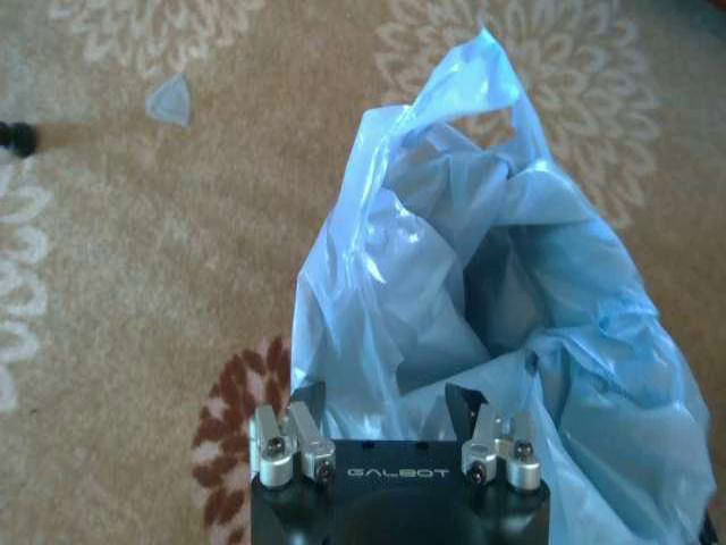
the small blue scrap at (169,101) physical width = 0.059m
